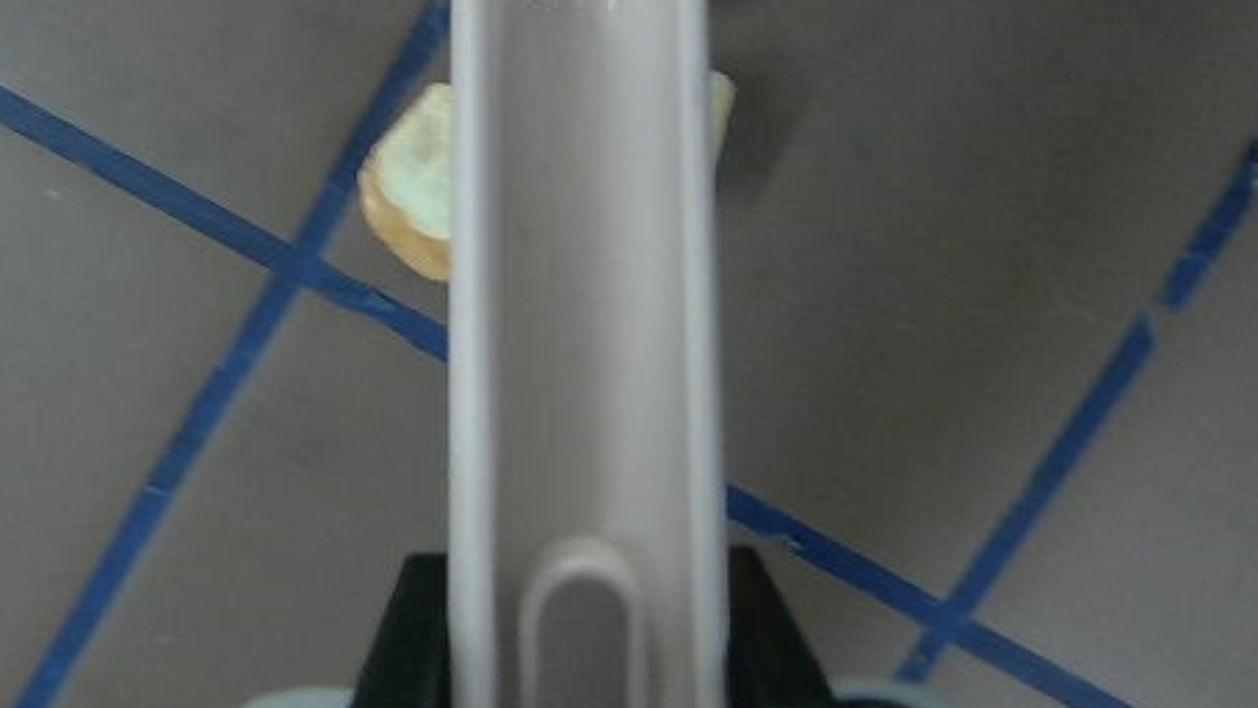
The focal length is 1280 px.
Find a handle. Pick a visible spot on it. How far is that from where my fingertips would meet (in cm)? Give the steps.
Where the fingertips would meet: at (573, 632), depth ≈ 16.0 cm
Handle: at (587, 490), depth ≈ 15.4 cm
Ahead = object depth - fingertip depth = 15.4 - 16.0 = -0.6 cm
Right of the fingertips ≈ 0.1 cm
Down from the fingertips ≈ -1.9 cm
Distance = √(ahead² + right² + down²) = √((-0.6)² + 0.1² + (-1.9)²) = 2.0 cm
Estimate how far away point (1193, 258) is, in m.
0.39
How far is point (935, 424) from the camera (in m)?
0.39
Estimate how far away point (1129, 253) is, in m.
0.39
